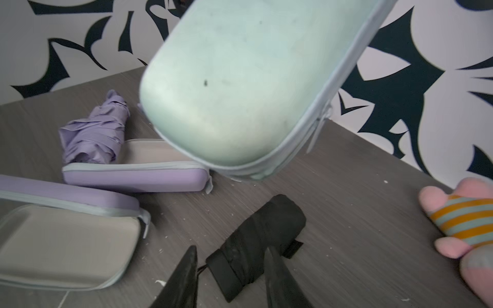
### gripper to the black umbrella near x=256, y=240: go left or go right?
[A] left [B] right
B

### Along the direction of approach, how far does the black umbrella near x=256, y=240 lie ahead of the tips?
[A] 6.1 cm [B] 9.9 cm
B

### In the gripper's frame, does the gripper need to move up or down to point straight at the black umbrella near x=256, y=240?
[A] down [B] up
A

